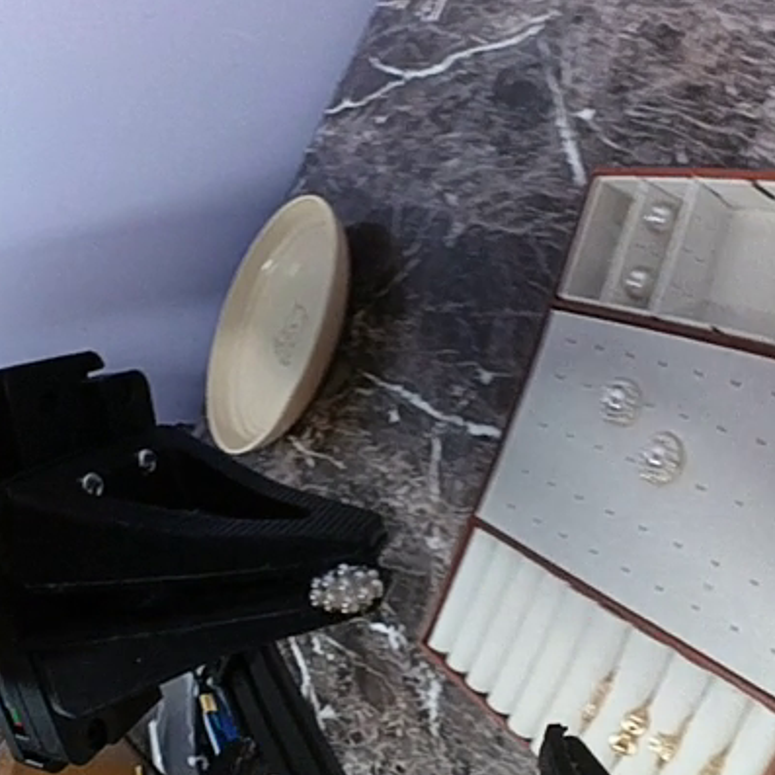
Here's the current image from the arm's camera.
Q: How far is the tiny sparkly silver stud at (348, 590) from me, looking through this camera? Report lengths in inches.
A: ~5 inches
